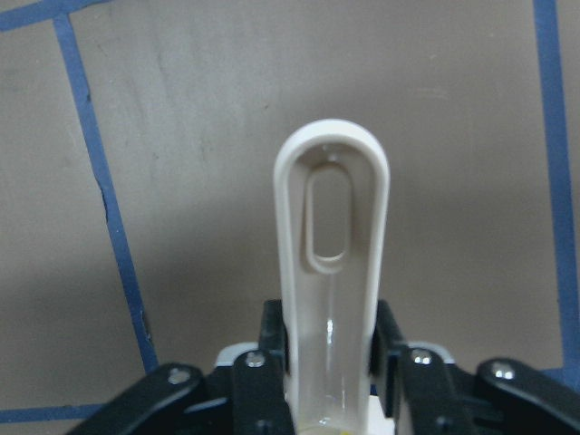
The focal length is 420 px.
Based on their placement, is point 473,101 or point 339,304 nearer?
point 339,304

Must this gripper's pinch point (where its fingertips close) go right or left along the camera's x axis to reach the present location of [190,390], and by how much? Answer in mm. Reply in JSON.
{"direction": "left", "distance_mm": 37}

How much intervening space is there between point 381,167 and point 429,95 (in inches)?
3.66

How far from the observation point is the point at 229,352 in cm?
11.9

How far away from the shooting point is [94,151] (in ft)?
0.782

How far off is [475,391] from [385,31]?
0.167 metres

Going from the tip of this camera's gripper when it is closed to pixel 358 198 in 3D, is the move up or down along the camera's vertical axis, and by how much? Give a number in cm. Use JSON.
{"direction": "up", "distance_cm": 4.4}

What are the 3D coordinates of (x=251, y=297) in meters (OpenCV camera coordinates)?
(-0.026, 0.047, 0.241)

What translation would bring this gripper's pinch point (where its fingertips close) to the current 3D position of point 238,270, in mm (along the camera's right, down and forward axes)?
(-44, -8, 80)

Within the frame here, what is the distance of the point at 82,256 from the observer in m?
0.252

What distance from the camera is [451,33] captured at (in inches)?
7.90

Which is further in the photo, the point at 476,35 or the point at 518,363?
the point at 476,35

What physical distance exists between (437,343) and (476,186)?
0.087 meters

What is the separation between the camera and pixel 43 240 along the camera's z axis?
0.833 feet

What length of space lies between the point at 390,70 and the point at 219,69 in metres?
0.087

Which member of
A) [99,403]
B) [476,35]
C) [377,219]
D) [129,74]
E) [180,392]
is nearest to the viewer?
[180,392]

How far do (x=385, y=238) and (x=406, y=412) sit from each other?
0.138 metres

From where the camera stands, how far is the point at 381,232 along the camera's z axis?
13.8 cm

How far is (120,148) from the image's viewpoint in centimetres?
23.6

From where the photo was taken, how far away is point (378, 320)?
0.448 ft

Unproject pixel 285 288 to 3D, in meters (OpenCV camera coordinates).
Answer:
(-0.004, 0.023, 0.137)

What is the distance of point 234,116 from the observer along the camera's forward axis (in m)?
0.223

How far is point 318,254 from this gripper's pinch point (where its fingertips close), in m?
0.073

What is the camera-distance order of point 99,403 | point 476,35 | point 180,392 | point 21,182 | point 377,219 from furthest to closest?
1. point 99,403
2. point 21,182
3. point 476,35
4. point 377,219
5. point 180,392

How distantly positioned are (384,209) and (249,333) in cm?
14.1

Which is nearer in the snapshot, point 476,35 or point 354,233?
point 354,233

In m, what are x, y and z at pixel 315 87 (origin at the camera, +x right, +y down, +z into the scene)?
(0.010, -0.065, 0.215)
